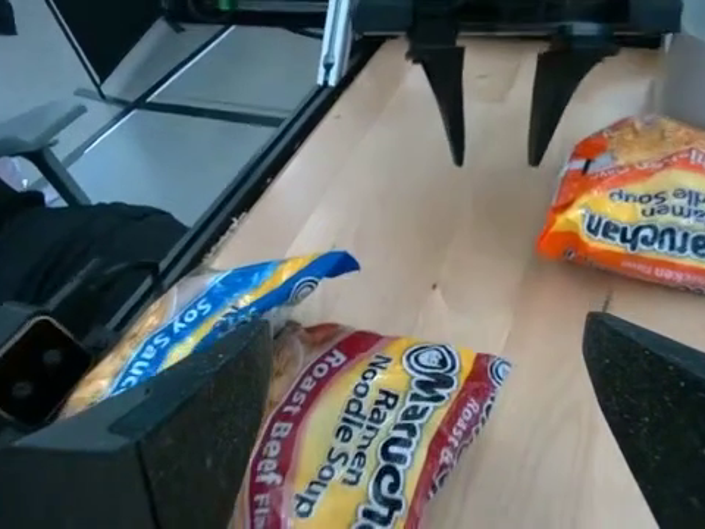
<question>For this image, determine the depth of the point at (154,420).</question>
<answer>approx. 6.4 centimeters</answer>
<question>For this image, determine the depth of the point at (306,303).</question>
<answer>approx. 27.5 centimeters</answer>
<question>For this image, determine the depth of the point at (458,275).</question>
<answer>approx. 26.8 centimeters</answer>
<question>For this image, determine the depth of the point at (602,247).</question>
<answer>approx. 23.3 centimeters</answer>
